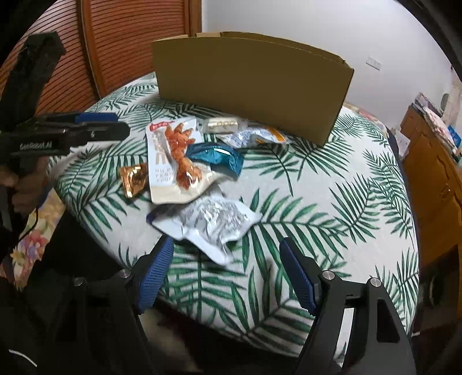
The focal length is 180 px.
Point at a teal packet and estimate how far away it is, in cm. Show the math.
Location: (215, 154)
Opposite edges: (188, 145), (242, 164)
Span in pixels = sqrt((242 - 188)^2 + (164 - 145)^2) = 57 px
True span: about 6.1 cm
Distance from the camera = focal length * true span / span in pixels = 180 * 6.1 / 57 = 19.3 cm
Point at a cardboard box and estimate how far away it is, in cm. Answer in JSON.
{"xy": [291, 86], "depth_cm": 18.0}
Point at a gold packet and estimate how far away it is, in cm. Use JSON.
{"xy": [133, 176], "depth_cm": 15.9}
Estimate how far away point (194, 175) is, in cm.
15.2
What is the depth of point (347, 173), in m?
0.194
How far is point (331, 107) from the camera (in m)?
0.171
